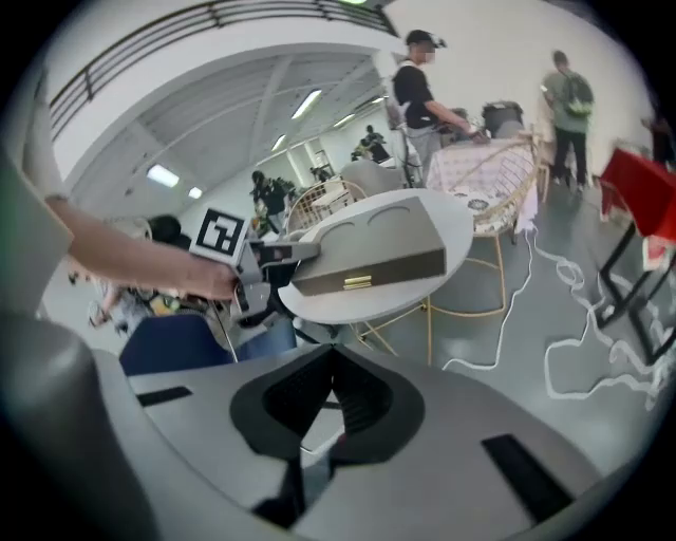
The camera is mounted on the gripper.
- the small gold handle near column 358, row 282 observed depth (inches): 8.9
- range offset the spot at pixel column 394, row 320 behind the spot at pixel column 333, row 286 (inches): 22.4
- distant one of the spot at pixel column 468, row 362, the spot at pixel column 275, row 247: spot at pixel column 468, row 362
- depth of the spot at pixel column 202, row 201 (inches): 165.1
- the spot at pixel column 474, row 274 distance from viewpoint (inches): 30.8
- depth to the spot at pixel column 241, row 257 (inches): 7.3
